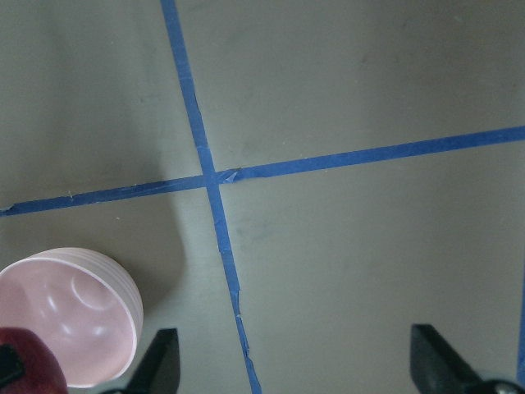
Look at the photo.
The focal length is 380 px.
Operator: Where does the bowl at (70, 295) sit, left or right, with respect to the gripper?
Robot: Left.
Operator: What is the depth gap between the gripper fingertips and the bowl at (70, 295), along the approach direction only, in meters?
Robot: 0.180 m.
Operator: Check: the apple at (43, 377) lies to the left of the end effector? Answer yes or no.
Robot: Yes.
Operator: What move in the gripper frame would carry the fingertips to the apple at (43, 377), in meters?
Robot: 0.142 m left; 0.054 m down; 0.055 m forward.
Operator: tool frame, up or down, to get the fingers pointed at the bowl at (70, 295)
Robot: Down.
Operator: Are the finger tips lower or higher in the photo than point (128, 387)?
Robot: Higher.
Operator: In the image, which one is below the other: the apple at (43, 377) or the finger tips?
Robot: The apple at (43, 377).
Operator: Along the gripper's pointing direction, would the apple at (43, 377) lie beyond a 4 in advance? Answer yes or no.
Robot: No.
